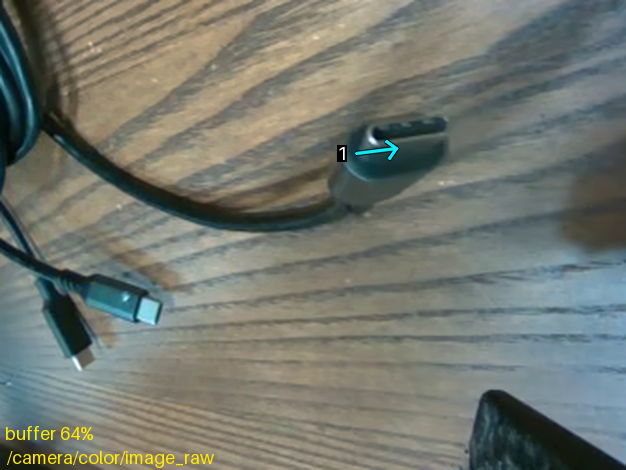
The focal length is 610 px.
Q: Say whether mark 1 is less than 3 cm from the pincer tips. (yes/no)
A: No.
